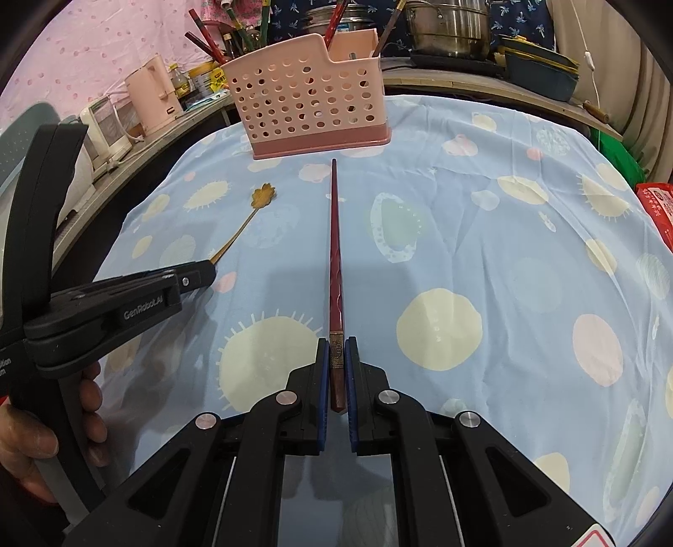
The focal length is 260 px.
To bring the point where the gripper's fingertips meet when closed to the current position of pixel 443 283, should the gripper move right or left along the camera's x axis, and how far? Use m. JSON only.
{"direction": "right", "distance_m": 0.060}

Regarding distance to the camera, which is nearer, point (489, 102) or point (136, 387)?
point (136, 387)

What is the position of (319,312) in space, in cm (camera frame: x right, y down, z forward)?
(-1.0, 1.7, 14.8)

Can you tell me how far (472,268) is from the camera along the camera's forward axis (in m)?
0.144

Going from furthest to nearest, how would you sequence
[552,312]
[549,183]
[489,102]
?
[489,102]
[549,183]
[552,312]

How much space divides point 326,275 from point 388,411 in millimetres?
106

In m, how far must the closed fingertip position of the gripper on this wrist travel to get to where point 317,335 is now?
0.018

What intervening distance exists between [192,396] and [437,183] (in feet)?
0.787

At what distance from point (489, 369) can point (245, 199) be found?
0.251 metres

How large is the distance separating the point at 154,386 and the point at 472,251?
9.02 inches

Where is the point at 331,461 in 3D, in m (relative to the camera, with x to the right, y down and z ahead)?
(-0.003, 0.080, 0.098)

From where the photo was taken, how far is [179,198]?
0.287m

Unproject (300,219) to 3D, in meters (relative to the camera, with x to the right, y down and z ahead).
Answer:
(-0.030, -0.051, 0.203)

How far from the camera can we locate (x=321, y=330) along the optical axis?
0.140m

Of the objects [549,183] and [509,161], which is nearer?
[549,183]

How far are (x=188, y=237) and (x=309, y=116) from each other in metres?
0.187

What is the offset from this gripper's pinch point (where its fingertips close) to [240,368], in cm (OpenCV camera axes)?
(-5.6, 1.1, 0.4)

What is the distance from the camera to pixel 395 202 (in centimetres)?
19.4

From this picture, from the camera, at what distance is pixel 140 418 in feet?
0.390

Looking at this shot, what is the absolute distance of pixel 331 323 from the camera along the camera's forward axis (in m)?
0.134

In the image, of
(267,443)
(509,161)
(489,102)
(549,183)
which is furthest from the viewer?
(489,102)

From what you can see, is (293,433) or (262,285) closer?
(293,433)

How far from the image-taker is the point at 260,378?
12.9 cm

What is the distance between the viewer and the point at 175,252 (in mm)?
215

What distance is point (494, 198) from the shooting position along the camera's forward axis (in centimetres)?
17.6

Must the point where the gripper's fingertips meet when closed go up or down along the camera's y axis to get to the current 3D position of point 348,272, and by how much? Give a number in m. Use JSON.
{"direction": "up", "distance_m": 0.043}

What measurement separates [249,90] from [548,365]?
1.219 ft
